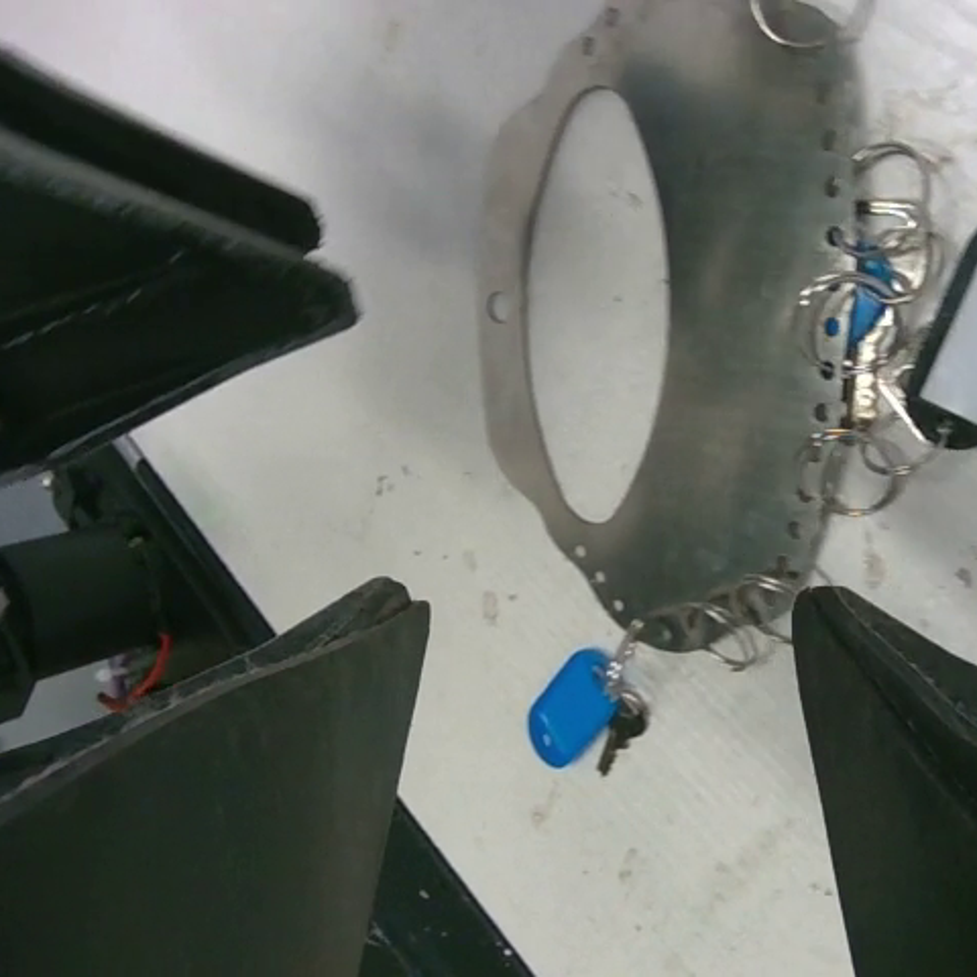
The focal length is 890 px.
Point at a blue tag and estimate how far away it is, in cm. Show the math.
Location: (572, 711)
Opposite edges: (546, 686), (603, 729)
Span in the image = sqrt((603 - 546)^2 + (729 - 686)^2) = 71 px
Real span ≈ 2.2 cm
Distance from the camera = focal length * real span / span in the image = 890 * 2.2 / 71 = 27.6 cm
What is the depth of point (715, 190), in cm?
20.8
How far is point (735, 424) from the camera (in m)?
0.217
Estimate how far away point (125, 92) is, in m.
0.369
